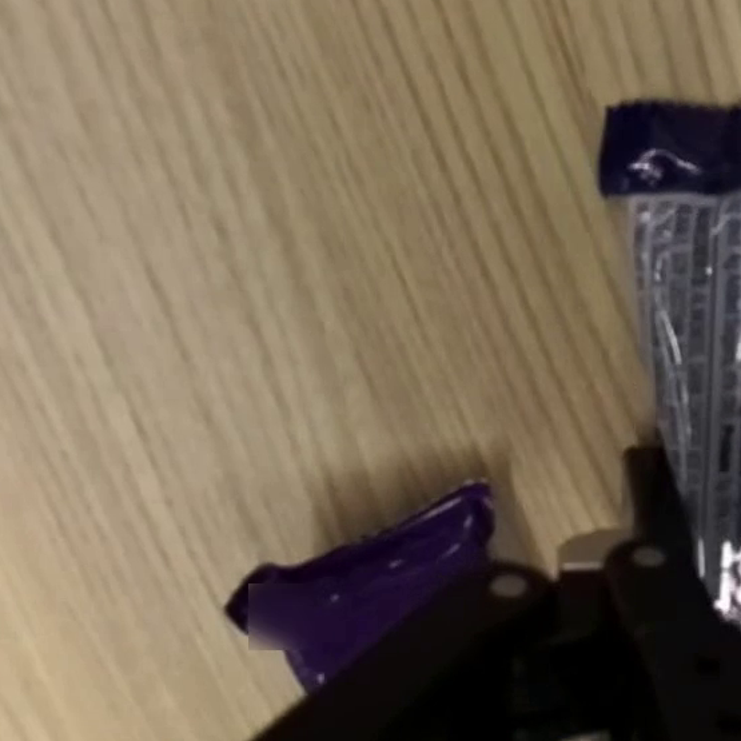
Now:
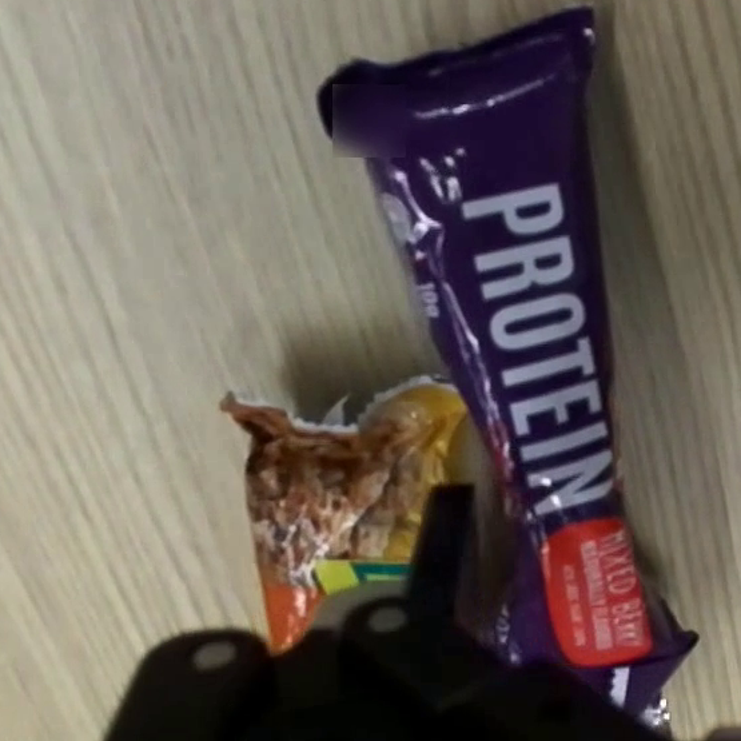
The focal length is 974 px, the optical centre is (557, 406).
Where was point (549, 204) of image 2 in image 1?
hidden
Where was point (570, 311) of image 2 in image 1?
out of view
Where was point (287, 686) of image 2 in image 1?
on the gripper
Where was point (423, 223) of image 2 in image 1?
hidden
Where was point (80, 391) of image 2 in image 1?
out of view
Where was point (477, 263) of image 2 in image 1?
hidden
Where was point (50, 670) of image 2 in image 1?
out of view
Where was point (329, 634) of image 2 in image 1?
on the gripper
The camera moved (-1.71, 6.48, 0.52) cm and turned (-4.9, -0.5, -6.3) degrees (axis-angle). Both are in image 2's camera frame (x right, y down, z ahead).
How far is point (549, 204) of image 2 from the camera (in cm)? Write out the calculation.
Match in image 1: hidden, so can't triangulate
Depth by eye ≈ 16.4 cm
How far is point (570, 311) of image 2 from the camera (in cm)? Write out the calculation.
Match in image 1: out of view, so can't triangulate
Depth by eye ≈ 16.8 cm
